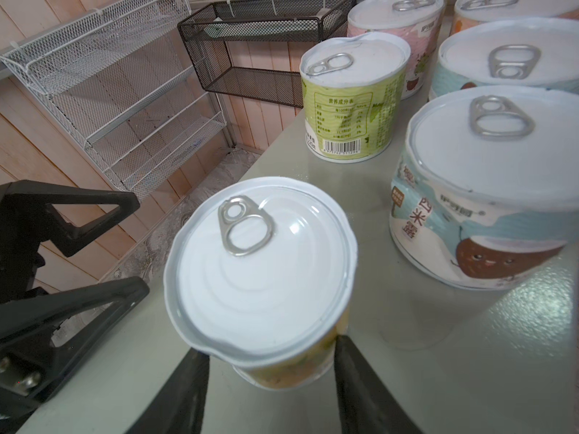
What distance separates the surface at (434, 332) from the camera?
126 mm
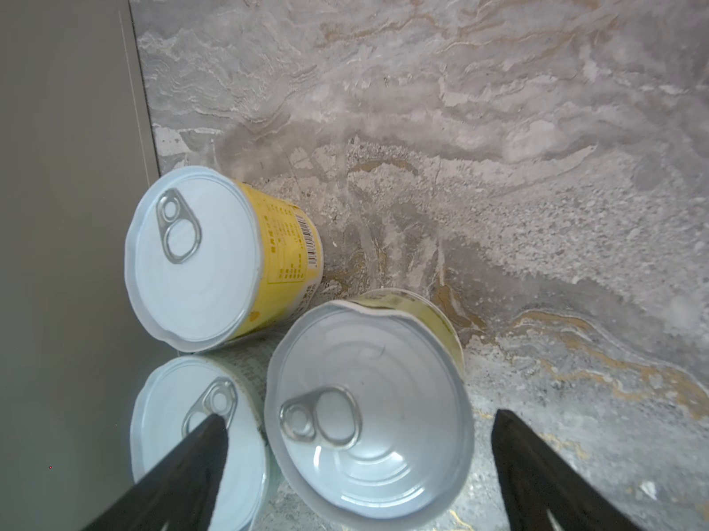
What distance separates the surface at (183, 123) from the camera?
213 mm
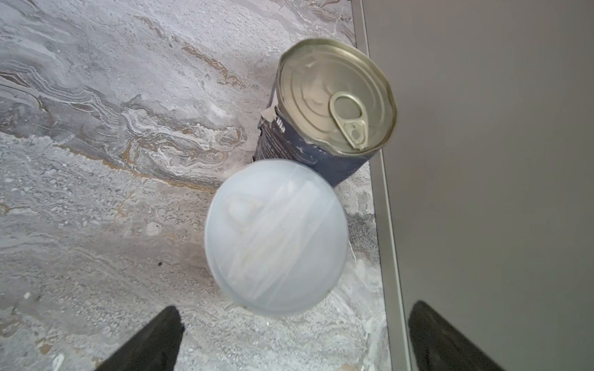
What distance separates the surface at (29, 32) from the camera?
198 mm
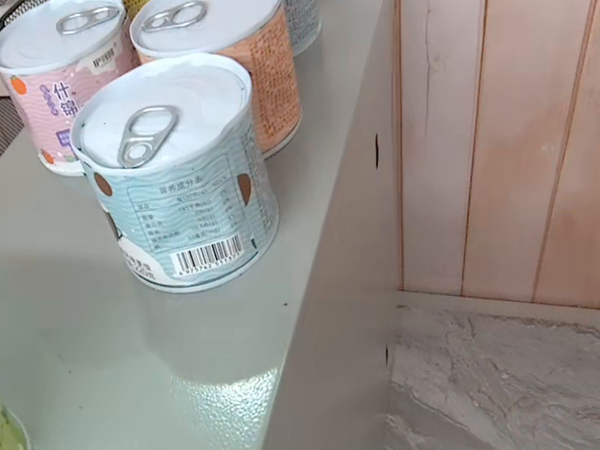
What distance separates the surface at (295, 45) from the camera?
365 mm
